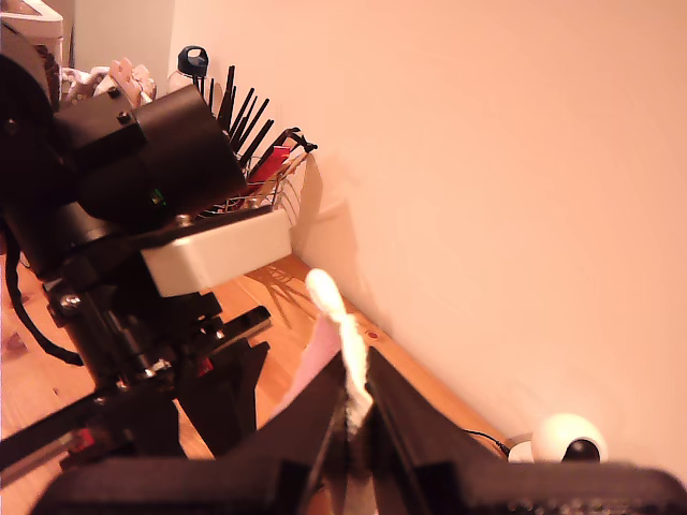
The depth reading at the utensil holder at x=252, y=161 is 0.779 meters.
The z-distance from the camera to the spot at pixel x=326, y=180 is 0.787 meters.
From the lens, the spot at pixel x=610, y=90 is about 0.493 meters away.
